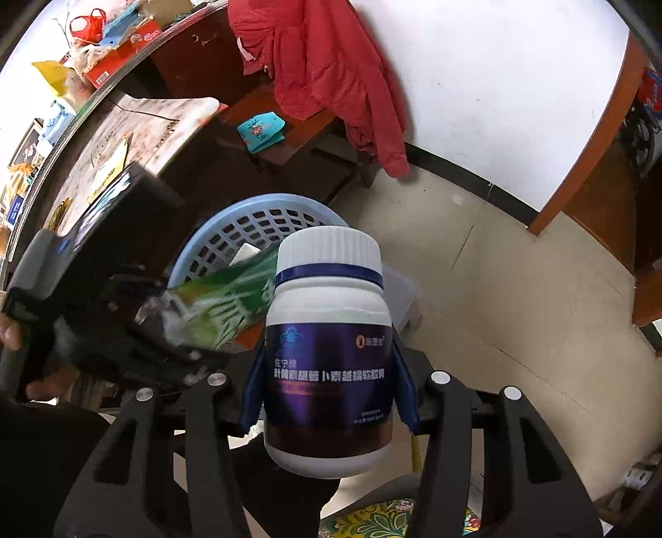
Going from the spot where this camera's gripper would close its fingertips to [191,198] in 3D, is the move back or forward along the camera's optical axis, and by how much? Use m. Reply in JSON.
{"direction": "forward", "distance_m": 0.187}

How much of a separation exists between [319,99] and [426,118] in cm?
43.4

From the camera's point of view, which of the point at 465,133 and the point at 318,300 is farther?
the point at 465,133

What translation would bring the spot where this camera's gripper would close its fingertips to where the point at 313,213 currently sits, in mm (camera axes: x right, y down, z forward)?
(-19, -98, 159)

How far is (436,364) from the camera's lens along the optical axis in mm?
770

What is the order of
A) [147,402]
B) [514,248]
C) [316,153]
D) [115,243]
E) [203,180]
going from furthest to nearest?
1. [316,153]
2. [514,248]
3. [203,180]
4. [115,243]
5. [147,402]

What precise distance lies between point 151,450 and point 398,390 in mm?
86

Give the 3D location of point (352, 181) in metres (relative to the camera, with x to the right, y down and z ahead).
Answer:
(0.099, -0.353, 1.009)

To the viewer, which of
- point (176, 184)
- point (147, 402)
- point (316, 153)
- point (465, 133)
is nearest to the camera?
point (147, 402)

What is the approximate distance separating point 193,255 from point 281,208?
0.443ft

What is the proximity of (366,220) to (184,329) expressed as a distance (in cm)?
92.3

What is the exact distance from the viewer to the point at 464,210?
3.078 ft

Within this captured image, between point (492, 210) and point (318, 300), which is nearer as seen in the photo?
point (318, 300)

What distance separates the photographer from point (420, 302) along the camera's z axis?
0.858 m

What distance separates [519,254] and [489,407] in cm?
104.3

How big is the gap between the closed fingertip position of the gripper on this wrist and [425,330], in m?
0.790

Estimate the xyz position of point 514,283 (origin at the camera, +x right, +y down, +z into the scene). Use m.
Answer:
(0.713, 0.064, 0.787)

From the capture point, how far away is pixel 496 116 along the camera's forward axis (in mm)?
569

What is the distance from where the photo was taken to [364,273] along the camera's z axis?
95 millimetres

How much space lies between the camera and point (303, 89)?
0.686m

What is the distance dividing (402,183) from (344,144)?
1.046 feet

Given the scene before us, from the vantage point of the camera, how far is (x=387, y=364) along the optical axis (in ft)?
0.292

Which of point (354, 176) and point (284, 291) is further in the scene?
point (354, 176)

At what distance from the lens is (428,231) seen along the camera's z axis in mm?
943

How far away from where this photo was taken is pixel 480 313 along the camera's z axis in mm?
790

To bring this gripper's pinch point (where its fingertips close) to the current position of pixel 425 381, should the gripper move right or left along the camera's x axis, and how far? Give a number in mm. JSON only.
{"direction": "right", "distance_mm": 33}

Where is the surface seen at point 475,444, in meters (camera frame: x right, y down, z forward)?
(0.520, 0.630, 0.622)
